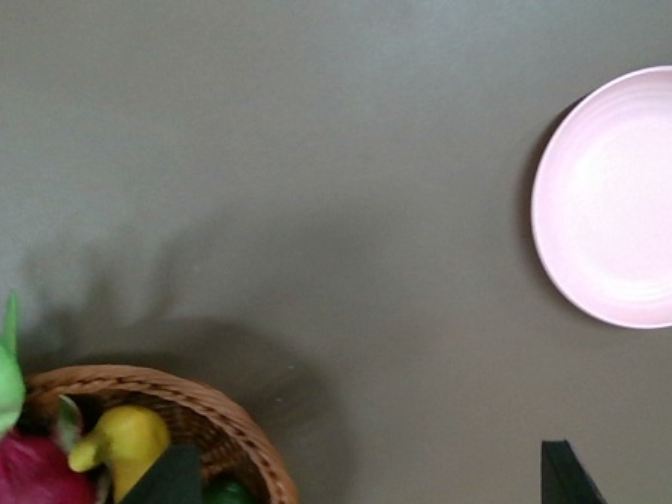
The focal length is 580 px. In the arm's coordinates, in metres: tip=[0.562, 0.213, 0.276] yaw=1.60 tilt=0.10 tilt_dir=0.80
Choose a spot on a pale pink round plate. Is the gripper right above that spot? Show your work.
Pale pink round plate: at (659, 196)
Spot straight below the gripper: (365, 252)
Gap right in the image ≈ 0.227 m
Gap up in the image ≈ 0.037 m
Image right, in the arm's axes = (cos(yaw), sin(yaw)) = (cos(1.60), sin(1.60)) = (-0.029, 1.000)
Image up, in the arm's axes = (-sin(yaw), cos(yaw)) = (-1.000, -0.029)
Move = gap right · image right + gap up · image up = 0.227 · (-0.029, 1.000) + 0.037 · (-1.000, -0.029) = (-0.044, 0.226) m
Target = tip + move = (0.562, 0.213) + (-0.044, 0.226) = (0.518, 0.439) m
Distance to move = √((-0.044)² + 0.226²) = 0.230 m
Lined up (within 0.02 m)? 0.230 ≥ 0.02, so no
